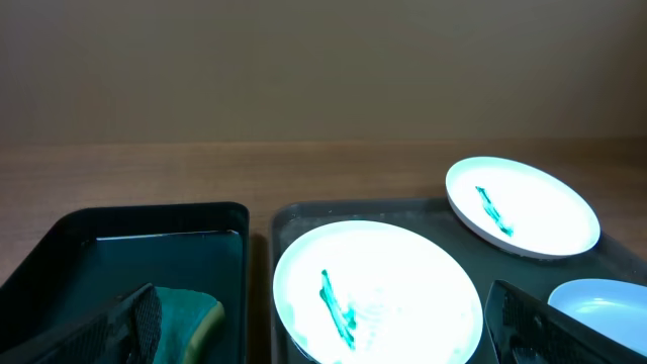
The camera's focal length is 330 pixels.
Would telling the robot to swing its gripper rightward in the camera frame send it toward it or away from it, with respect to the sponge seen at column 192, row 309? away from it
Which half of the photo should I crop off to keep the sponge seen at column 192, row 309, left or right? right
